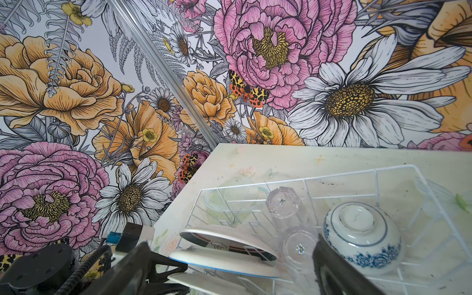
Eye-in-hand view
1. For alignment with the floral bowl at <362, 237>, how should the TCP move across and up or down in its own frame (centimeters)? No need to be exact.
right 20 cm, then down 13 cm
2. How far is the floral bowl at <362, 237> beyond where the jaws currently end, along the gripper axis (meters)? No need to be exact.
~0.11 m
